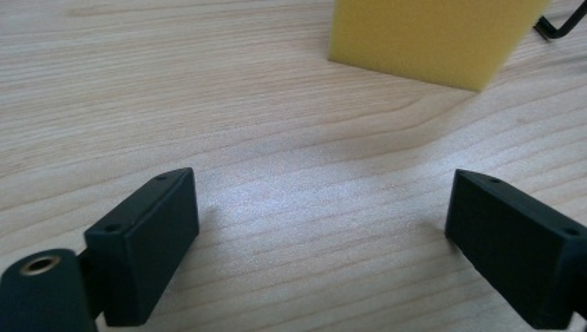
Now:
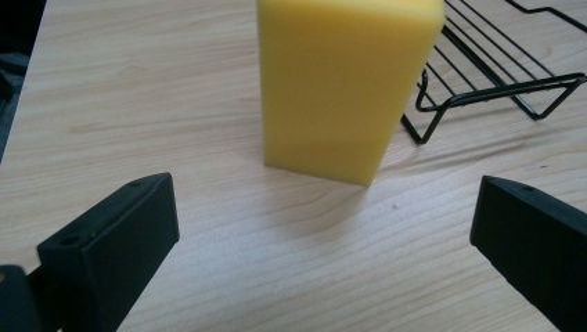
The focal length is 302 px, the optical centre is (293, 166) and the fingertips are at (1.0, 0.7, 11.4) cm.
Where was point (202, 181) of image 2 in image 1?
[243, 78]
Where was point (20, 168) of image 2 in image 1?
[3, 54]
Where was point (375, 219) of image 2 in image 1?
[495, 135]
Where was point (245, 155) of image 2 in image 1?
[301, 47]
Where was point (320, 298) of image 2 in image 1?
[421, 238]
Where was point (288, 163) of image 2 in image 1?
[363, 61]
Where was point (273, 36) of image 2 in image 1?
out of view
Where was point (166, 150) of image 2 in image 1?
[193, 38]
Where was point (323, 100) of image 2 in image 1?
out of view
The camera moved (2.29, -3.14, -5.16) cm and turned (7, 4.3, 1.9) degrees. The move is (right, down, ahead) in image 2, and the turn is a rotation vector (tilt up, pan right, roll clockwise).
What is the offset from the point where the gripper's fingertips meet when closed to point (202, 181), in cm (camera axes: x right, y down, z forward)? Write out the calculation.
Match in image 1: (243, 78)
Lens distortion: small
Without the rotation = (243, 78) rotated by (-7, -4.3, -1.9) degrees = (219, 118)
Disparity in y = 118 − 181 = -63 px
Pixels from centre = 118 − 166 = -48 px
Depth = (focal length × move down − pixels from centre × move ahead) / disparity = (302 × (-3.14) − (-48) × (-5.16)) / (-63) = (-948.28 − 247.68) / (-63) = -1195.96 / (-63) = 19.0 cm
Right of the camera = (x − centre x) × depth / focal length = (202 − 293) × 19.0 / 302 = -5.7 cm
Down from the camera = (y − centre y) × depth / focal length = (181 − 166) × 19.0 / 302 = 0.9 cm
From the fingertips = (right, down, depth) − fingertips = (-5.7, 0.9, 19.0) − (1.0, 0.7, 11.4) = (-6.7, 0.2, 7.6) cm
Between the fingers? no
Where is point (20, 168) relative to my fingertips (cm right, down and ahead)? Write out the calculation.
Match in image 1: (3, 54)
Lens distortion: small
Without the rotation = (3, 54) rotated by (-7, -4.3, -1.9) degrees = (-35, 98)
Disparity in y = 98 − 168 = -70 px
Pixels from centre = 98 − 166 = -68 px
Depth = (focal length × move down − pixels from centre × move ahead) / disparity = (302 × (-3.14) − (-68) × (-5.16)) / (-70) = (-948.28 − 350.88) / (-70) = -1299.16 / (-70) = 18.6 cm
Right of the camera ≈ -17.1 cm
Down from the camera ≈ 0.1 cm
From the fingertips = (right, down, depth) − fingertips = (-17.1, 0.1, 18.6) − (1.0, 0.7, 11.4) = (-18.1, -0.6, 7.2) cm
Between the fingers? no
